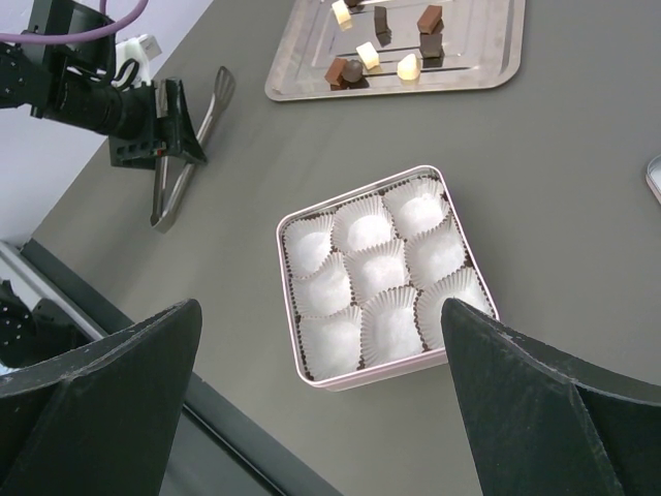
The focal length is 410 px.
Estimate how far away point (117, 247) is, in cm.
59.1
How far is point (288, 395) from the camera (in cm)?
41.8
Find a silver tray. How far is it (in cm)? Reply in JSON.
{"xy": [482, 31], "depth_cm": 52.1}
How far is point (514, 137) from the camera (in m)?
0.447
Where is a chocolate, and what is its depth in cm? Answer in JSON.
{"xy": [334, 76], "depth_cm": 55.4}
